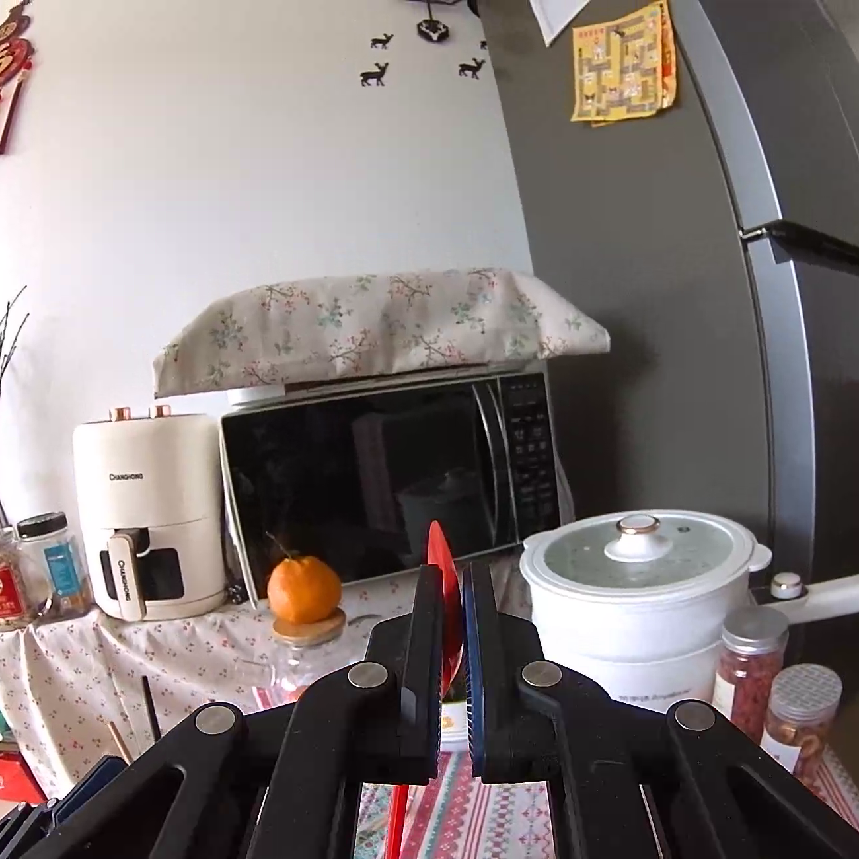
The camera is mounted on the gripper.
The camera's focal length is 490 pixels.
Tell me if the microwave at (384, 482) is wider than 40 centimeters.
no
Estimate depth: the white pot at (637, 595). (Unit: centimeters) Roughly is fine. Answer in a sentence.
The white pot at (637, 595) sits 36 centimeters from the camera.
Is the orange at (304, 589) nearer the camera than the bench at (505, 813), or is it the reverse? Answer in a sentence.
Of the orange at (304, 589) and the bench at (505, 813), the camera is closer to the bench.
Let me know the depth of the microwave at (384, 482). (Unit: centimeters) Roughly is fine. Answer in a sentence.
The range from the camera to the microwave at (384, 482) is 64 centimeters.
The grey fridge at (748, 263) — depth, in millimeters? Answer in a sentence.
The grey fridge at (748, 263) has a depth from the camera of 516 millimeters.
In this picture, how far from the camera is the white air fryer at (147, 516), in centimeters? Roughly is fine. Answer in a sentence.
The white air fryer at (147, 516) lies at roughly 57 centimeters from the camera.
